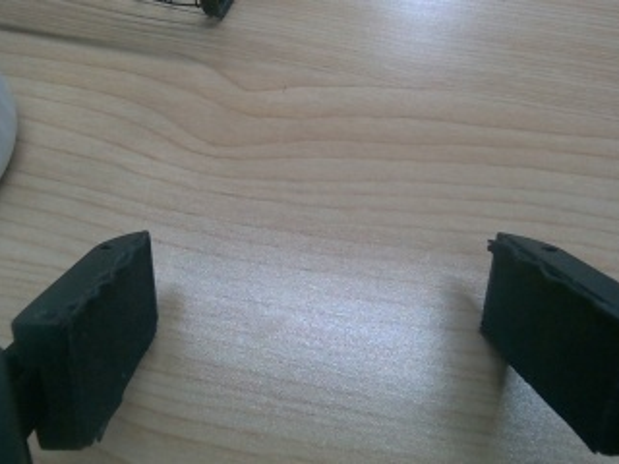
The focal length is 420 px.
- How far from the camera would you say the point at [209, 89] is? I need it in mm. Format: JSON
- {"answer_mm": 139}
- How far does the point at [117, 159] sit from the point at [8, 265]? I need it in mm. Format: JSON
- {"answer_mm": 42}
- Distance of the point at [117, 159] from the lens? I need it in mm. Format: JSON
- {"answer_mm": 123}
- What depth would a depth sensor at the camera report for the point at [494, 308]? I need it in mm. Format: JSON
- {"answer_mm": 90}
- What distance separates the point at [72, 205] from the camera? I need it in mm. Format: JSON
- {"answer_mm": 115}
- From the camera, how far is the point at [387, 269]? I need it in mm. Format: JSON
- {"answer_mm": 111}
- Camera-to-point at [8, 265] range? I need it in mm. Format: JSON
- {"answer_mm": 105}
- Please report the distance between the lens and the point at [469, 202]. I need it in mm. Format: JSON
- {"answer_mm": 123}
